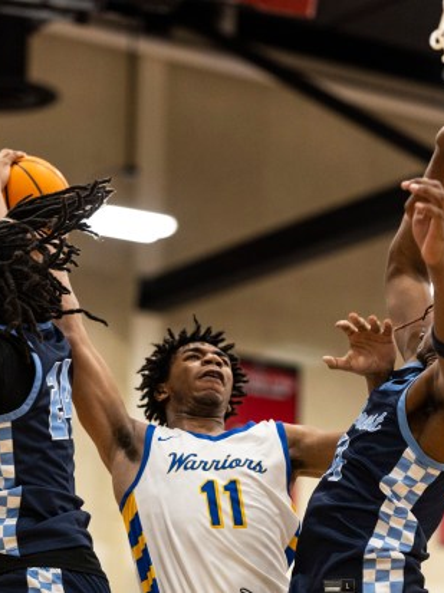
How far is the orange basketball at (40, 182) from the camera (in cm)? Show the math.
Opposite edges: (5, 198), (65, 176)
True size ≈ 22.5 cm
Size in the image = √((65 − 5)² + (198 − 176)²) = 64 px
Focal length ≈ 1650 px
Depth = focal length × true size / size in the image = 1650 × 22.5 / 64 = 580.1 cm
